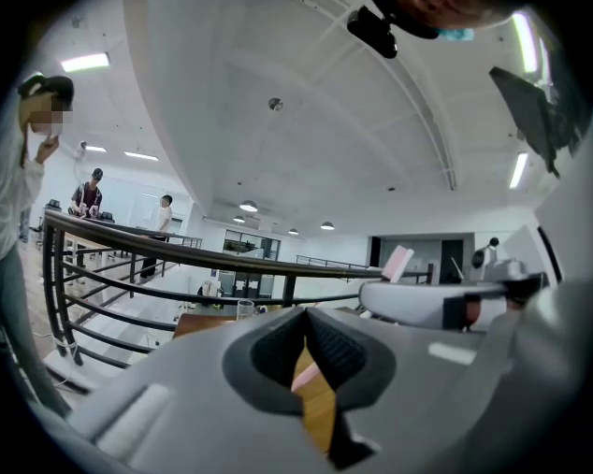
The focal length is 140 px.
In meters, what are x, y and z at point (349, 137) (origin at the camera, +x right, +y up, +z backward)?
(1.076, 2.048, -2.450)

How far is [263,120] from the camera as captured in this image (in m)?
2.309

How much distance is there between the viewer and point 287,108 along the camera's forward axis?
2.012m

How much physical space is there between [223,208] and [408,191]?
7.453 m

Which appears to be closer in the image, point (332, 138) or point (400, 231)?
point (332, 138)

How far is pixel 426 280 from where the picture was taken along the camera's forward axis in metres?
3.067

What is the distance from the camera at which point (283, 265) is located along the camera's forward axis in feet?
2.555

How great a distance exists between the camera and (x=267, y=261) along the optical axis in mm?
746

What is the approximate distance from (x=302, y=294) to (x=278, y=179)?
570.8 centimetres

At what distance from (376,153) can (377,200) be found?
240.6cm

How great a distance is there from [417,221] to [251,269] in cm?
540.0

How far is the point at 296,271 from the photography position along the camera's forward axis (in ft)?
2.668

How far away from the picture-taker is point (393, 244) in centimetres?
585.3

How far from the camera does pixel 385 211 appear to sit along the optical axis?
15.464 feet

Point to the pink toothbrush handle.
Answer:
(306,376)

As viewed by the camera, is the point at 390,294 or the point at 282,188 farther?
the point at 282,188

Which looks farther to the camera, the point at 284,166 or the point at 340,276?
the point at 284,166

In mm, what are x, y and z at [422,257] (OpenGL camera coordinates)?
(5348, -877, -4769)
